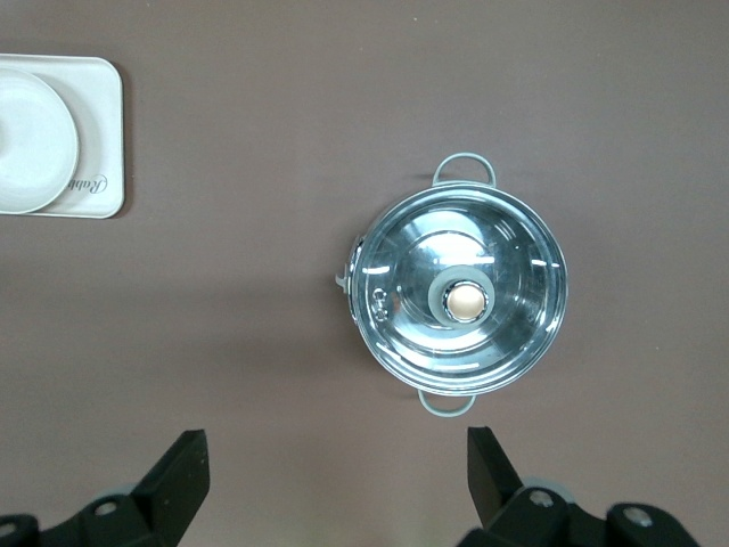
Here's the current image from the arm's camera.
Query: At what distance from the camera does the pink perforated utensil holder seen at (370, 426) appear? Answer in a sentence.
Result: I can't see the pink perforated utensil holder here.
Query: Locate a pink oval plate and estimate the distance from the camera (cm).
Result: I can't answer that: there isn't a pink oval plate in the photo.
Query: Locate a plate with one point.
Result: (35, 137)
